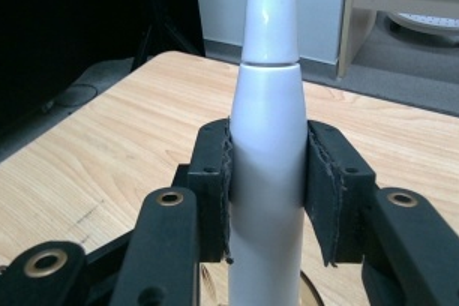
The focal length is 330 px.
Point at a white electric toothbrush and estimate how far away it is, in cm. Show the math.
Location: (266, 141)
Edge pixels: (230, 125), (306, 126)
Size in the image = √((306 - 230)² + (126 - 125)²) = 76 px
True size ≈ 2.1 cm
Depth = focal length × true size / size in the image = 330 × 2.1 / 76 = 9.1 cm
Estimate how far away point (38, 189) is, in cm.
32.7
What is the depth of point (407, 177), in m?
0.296
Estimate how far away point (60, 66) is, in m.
1.379
